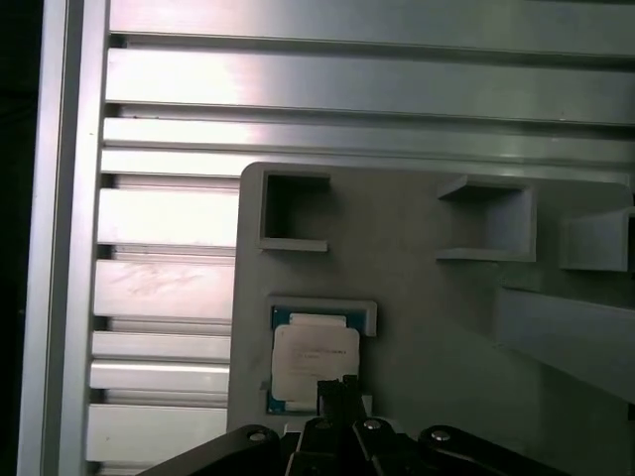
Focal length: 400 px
Need depth of the spot at pixel x=100, y=140 from the camera.

0.220m

Of the spot at pixel x=403, y=57 and the cpu near x=312, y=356, which is a longer way from the camera?

the spot at pixel x=403, y=57

What is the direct line distance between the cpu near x=312, y=356 and the spot at pixel x=118, y=197?

0.138m

Find the depth of the spot at pixel x=297, y=329.

0.197m

How far does the camera sit from the spot at pixel x=203, y=419?

0.215m

the camera and the spot at pixel x=550, y=181 more than 0.13m apart?

yes

distance the spot at pixel x=460, y=119 and the spot at pixel x=100, y=140

0.204m

